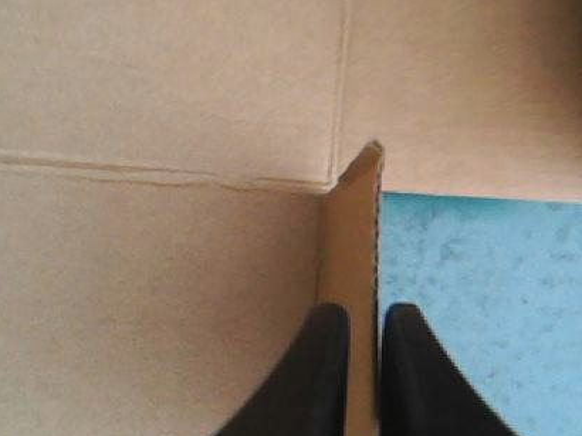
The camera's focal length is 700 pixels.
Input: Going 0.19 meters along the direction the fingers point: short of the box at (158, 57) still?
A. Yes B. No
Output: B
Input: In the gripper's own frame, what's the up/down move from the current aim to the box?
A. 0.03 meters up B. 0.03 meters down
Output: A
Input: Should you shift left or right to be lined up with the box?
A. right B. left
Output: B
